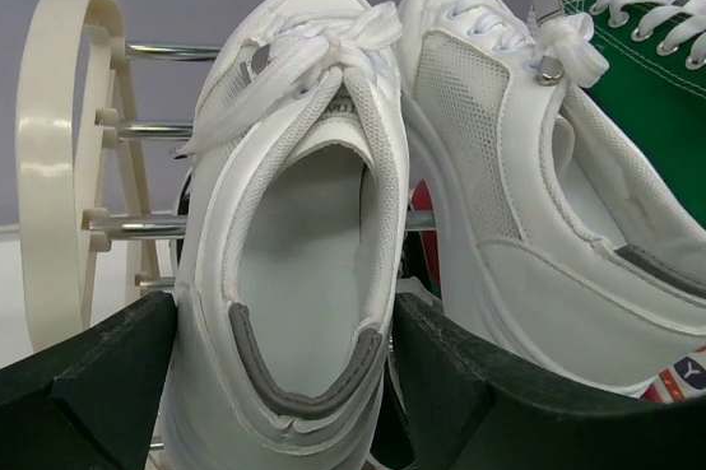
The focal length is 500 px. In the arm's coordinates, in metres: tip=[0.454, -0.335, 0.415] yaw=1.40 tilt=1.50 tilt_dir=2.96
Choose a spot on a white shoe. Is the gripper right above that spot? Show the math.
White shoe: pixel (298, 254)
Spot straight below the gripper: (279, 308)
Offset right in the picture ≈ 0.005 m
Offset up in the picture ≈ 0.016 m
Picture right, in the arm's axes = (cos(yaw), sin(yaw)) = (cos(1.40), sin(1.40)) = (0.170, 0.985)
Picture up, in the arm's axes = (-sin(yaw), cos(yaw)) = (-0.985, 0.170)
Move = offset right × picture right + offset up × picture up = 0.005 × (0.170, 0.985) + 0.016 × (-0.985, 0.170) = (-0.015, 0.008) m
Goal = tip + move = (0.454, -0.335) + (-0.015, 0.008) = (0.439, -0.327) m
Length of the move = √((-0.015)² + 0.008²) = 0.017 m
Lined up (within 0.02 m)? 0.017 < 0.02, so yes
